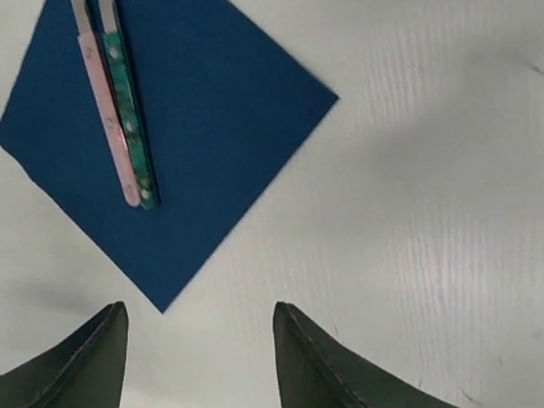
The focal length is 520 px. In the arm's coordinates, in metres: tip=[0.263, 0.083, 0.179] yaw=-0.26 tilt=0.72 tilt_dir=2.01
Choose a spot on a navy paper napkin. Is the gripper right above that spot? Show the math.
Navy paper napkin: at (230, 105)
Where the gripper would land: (353, 192)
Error right in the picture ≈ -0.078 m
Error up in the picture ≈ 0.043 m
Picture right, in the arm's axes = (cos(yaw), sin(yaw)) = (cos(-0.26), sin(-0.26)) = (0.966, -0.257)
Picture up, in the arm's axes = (-sin(yaw), cos(yaw)) = (0.257, 0.966)
Move = error right * picture right + error up * picture up = -0.078 * (0.966, -0.257) + 0.043 * (0.257, 0.966) = (-0.064, 0.062) m
New position = tip + move = (0.263, 0.083) + (-0.064, 0.062) = (0.199, 0.145) m
Length of the move = sqrt((-0.064)^2 + 0.062^2) = 0.089 m
Lined up (within 0.02 m)? 0.089 >= 0.02, so no
